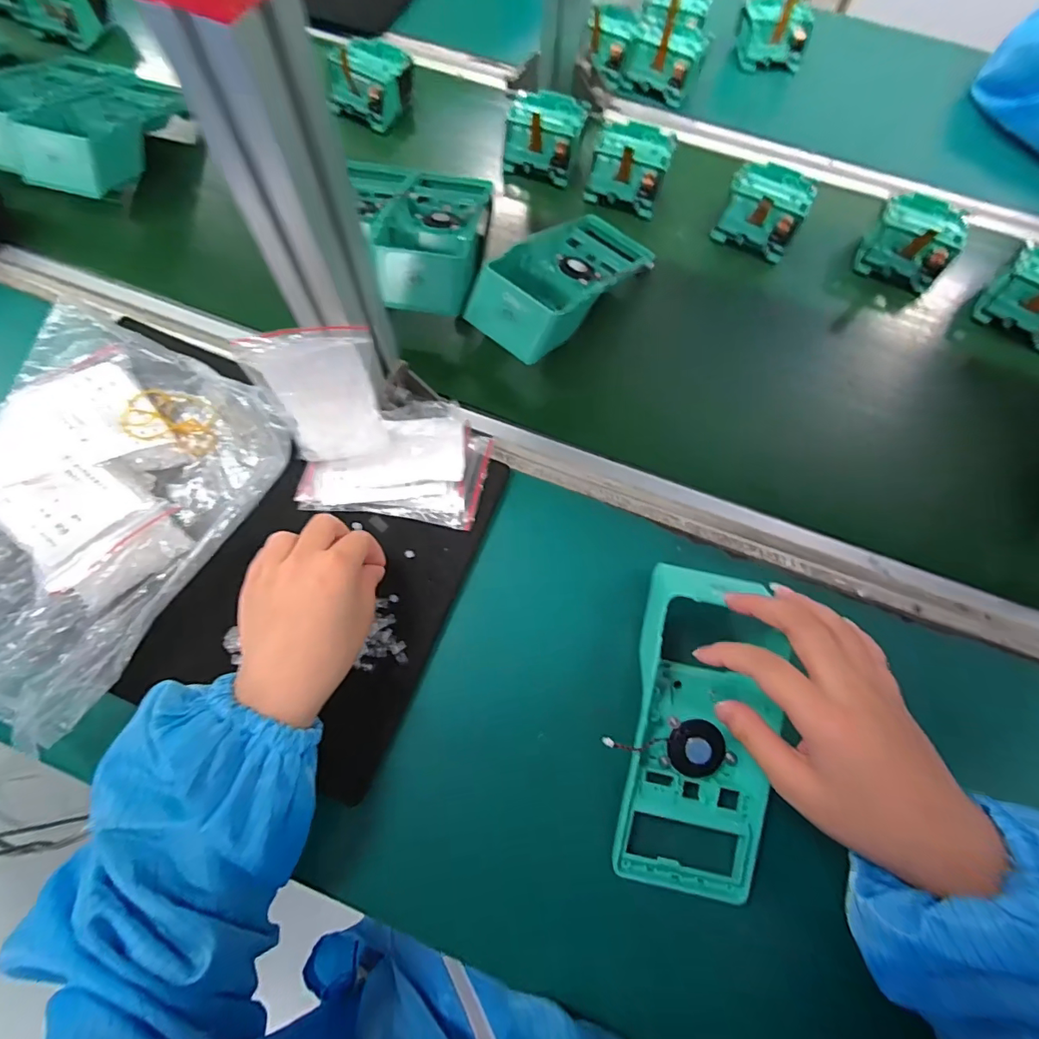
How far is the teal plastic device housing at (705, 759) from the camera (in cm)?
30.3
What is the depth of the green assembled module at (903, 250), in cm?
48.4
